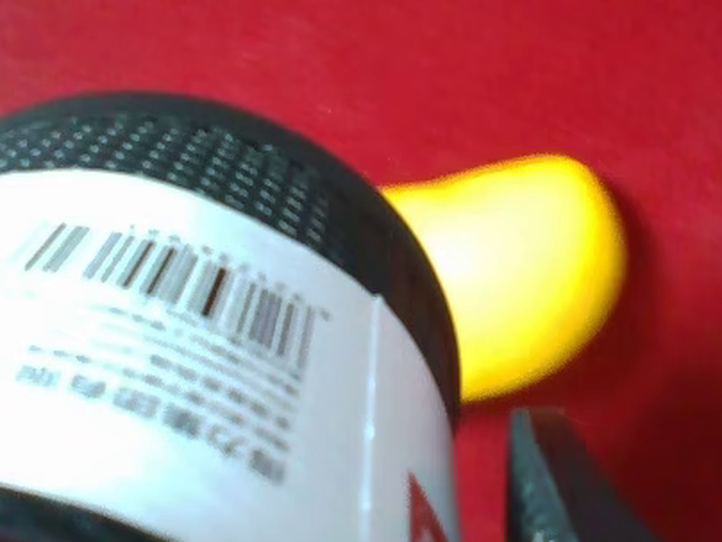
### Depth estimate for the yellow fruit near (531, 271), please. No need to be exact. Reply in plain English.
The depth of the yellow fruit near (531, 271) is 275 millimeters.

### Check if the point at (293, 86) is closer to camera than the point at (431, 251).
No.

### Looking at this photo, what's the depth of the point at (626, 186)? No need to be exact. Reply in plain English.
In camera coordinates, the point at (626, 186) has a depth of 314 millimeters.

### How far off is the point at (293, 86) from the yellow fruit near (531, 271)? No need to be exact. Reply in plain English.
The actual distance between the yellow fruit near (531, 271) and the point at (293, 86) is close to 101 millimeters.

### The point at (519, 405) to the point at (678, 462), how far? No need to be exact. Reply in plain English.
A string stretched from the point at (519, 405) to the point at (678, 462) would measure 49 millimeters.

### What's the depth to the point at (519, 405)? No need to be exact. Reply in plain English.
The point at (519, 405) lies at roughly 330 millimeters from the camera.

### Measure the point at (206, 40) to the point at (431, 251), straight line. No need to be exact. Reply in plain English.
The distance separating the point at (206, 40) and the point at (431, 251) is roughly 108 millimeters.

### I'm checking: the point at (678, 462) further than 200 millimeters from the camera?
Yes.

